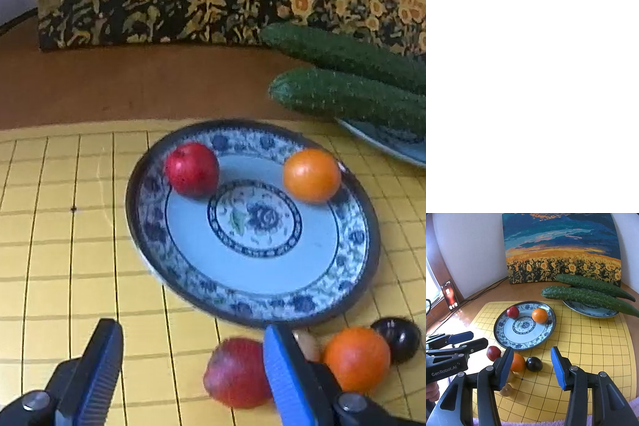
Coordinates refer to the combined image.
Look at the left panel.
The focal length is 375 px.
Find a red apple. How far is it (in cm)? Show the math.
Location: (191, 169)
Opposite edges: (191, 141), (191, 198)
Apparent size = 198 - 141 = 57 px
Real size ≈ 3.2 cm
Depth = focal length * real size / apparent size = 375 * 3.2 / 57 = 21.1 cm
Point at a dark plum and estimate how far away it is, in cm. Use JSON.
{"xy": [397, 339], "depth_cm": 15.3}
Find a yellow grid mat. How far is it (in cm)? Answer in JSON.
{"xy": [23, 280], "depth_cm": 18.0}
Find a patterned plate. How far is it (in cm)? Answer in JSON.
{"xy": [255, 299], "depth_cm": 18.2}
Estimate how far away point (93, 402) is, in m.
0.084
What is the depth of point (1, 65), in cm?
31.1
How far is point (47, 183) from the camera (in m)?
0.220
